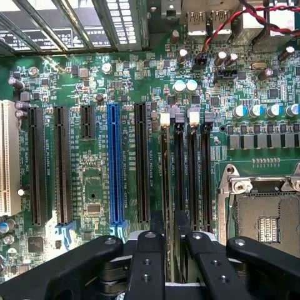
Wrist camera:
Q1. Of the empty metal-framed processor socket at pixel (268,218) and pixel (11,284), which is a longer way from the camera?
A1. the empty metal-framed processor socket at pixel (268,218)

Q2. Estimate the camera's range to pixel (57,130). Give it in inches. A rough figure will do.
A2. about 7 inches

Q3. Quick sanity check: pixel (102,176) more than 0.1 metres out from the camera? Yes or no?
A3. yes

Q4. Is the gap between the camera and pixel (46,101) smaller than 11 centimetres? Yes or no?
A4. no

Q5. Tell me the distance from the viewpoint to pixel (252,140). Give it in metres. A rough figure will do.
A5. about 0.19 metres

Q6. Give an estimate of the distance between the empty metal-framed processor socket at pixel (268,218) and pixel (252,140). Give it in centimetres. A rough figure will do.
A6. about 6 centimetres

